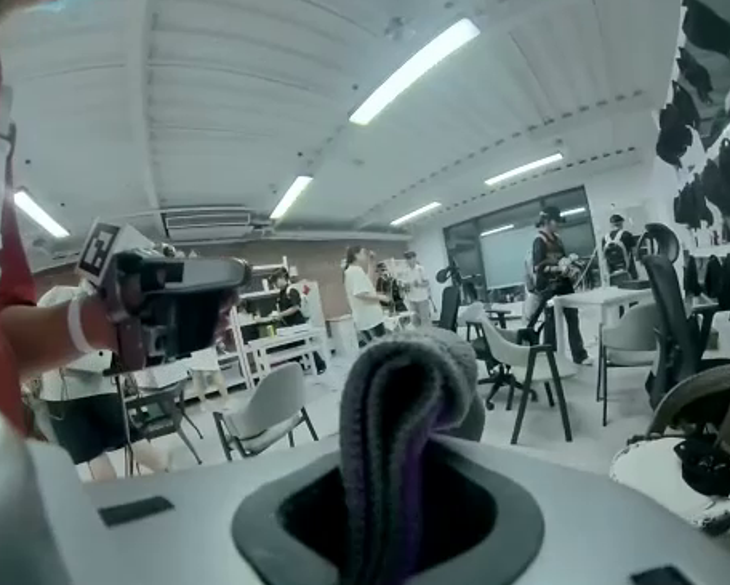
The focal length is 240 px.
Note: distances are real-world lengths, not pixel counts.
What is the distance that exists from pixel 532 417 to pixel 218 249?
496.8 centimetres

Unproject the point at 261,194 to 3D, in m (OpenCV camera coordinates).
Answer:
(-1.619, -1.525, 3.588)

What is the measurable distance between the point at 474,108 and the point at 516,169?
1.263 metres

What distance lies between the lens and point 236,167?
107.47 inches

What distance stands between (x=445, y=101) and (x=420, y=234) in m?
3.634

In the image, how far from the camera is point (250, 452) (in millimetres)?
1020

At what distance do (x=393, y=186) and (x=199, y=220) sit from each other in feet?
10.421

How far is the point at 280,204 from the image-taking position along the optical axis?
3246mm

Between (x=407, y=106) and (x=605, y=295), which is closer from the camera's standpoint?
(x=605, y=295)

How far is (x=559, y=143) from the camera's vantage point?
8.511 ft

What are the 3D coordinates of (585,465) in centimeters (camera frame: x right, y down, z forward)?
(110.9, 87.6, 74.2)

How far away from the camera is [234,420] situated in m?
0.971

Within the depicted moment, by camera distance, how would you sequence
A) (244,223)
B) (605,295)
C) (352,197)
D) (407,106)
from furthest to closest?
(352,197) → (244,223) → (407,106) → (605,295)

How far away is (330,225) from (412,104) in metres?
3.477

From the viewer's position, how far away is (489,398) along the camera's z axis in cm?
163.2

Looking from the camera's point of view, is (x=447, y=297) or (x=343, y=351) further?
(x=343, y=351)

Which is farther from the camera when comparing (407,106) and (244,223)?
(244,223)

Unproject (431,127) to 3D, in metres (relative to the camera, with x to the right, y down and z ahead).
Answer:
(0.736, -1.990, 2.543)

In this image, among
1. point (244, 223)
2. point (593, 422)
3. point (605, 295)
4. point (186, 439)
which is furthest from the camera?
point (244, 223)

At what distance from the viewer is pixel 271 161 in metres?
2.802

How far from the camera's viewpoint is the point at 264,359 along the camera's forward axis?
2439 mm

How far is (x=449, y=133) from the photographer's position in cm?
266.9

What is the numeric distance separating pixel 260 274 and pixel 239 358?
1411mm
